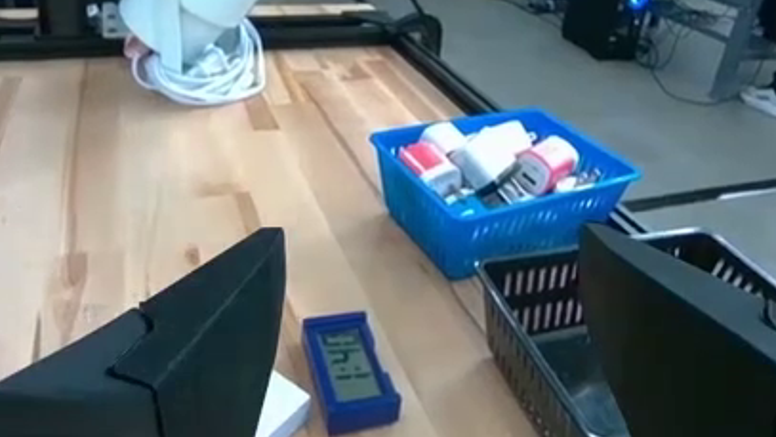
Prompt: The gripper must shift which way to line up with the blue bin at pixel 534,226, left or right?
Response: Right.

